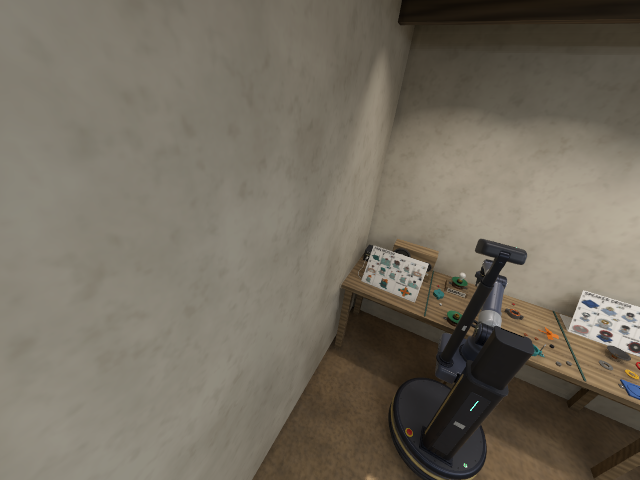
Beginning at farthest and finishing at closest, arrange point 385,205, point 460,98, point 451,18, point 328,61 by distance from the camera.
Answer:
point 385,205
point 460,98
point 451,18
point 328,61

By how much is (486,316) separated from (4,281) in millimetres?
1707

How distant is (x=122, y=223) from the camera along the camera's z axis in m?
0.417

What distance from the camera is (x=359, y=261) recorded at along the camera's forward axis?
2.203 m

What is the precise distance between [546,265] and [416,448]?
60.66 inches

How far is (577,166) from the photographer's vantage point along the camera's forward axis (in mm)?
1503

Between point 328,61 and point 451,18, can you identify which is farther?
point 451,18

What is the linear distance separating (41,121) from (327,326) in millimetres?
1956

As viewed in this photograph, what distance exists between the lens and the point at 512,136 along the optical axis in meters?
1.586

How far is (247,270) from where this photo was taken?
78.0 cm

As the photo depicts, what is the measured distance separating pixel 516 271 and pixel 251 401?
2.042 meters

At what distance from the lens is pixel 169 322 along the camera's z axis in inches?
22.43

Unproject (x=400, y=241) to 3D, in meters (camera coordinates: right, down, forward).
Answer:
(0.680, 0.013, 2.076)

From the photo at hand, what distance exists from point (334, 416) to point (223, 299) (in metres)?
1.634

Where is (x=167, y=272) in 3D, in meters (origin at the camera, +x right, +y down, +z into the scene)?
(-0.325, 0.069, 0.524)

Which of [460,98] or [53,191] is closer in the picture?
[53,191]

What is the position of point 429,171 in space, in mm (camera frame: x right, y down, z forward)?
(842, -527, 1892)

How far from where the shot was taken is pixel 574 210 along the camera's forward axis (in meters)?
1.592

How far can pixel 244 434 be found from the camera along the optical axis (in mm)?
1168

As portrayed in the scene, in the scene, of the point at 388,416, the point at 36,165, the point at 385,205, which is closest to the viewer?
the point at 36,165

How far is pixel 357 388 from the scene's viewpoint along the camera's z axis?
2021 millimetres

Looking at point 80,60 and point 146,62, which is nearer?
point 80,60

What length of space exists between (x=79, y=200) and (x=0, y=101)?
12.9 cm
